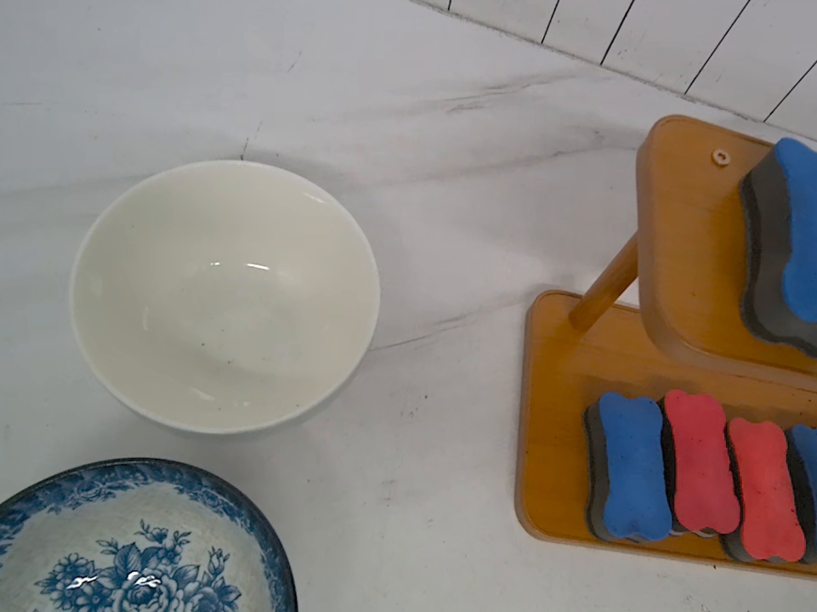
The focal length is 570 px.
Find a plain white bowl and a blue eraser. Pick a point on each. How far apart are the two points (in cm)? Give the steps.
Plain white bowl: pixel (226, 289), depth ≈ 28.8 cm
Blue eraser: pixel (628, 512), depth ≈ 27.8 cm
Offset in the image plane ≈ 22.4 cm
Depth offset = 28.8 - 27.8 = 1.0 cm
Distance = sqrt(offset in the image plane^2 + depth offset^2) = sqrt(22.4^2 + 1.0^2) = 22.4 cm
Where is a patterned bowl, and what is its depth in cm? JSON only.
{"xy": [124, 569], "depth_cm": 23.1}
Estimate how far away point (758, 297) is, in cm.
19.0
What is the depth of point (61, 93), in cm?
31.5
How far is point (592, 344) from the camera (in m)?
0.335
